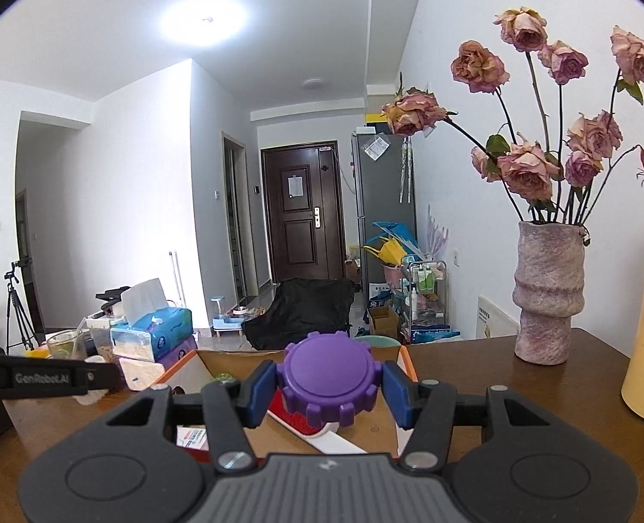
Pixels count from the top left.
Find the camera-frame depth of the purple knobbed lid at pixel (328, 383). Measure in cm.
About 12 cm.
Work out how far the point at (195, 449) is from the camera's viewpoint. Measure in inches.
About 9 in.
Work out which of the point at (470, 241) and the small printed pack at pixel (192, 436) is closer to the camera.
The small printed pack at pixel (192, 436).
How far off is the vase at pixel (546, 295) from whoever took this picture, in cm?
About 41 cm.
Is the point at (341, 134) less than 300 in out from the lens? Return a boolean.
True
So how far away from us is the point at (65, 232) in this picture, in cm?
About 281 cm.
